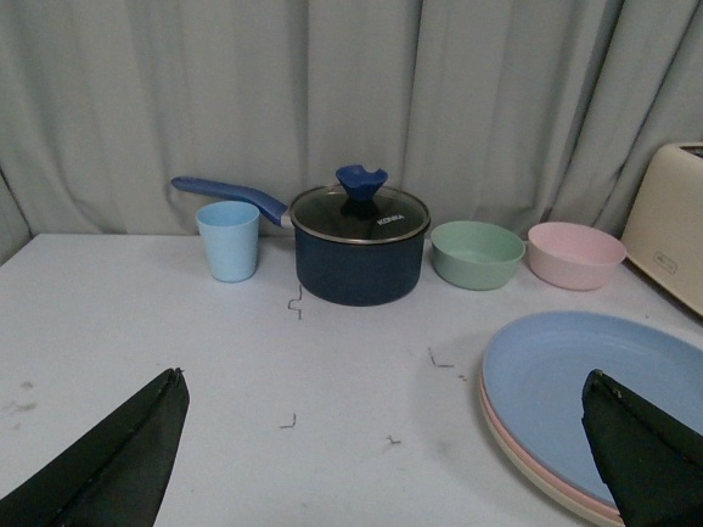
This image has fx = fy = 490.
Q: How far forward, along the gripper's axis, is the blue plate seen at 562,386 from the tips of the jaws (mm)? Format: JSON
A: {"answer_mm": 258}
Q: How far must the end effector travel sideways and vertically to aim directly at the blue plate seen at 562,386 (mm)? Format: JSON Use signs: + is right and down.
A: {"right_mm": 207, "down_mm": 248}
